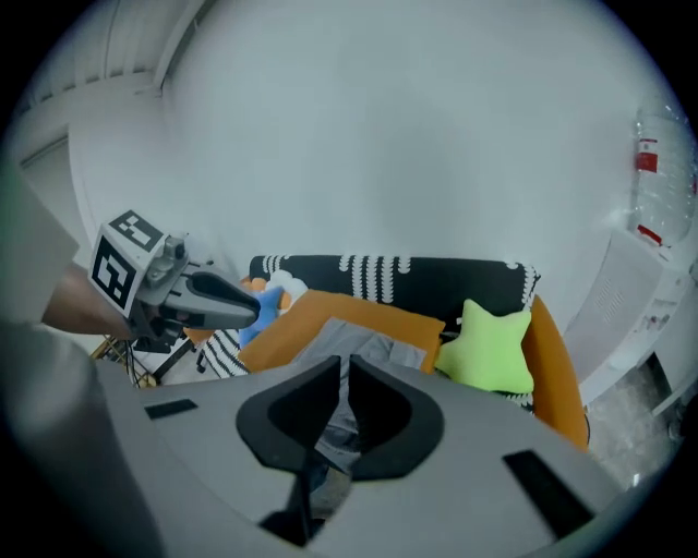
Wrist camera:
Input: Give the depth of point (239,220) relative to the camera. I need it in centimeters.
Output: 102.8 cm
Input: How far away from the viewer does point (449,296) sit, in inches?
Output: 21.4 in
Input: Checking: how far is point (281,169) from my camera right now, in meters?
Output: 0.669 m
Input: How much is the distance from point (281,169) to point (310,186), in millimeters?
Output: 190 mm
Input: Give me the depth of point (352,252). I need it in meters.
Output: 0.747 m
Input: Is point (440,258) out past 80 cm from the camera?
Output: no
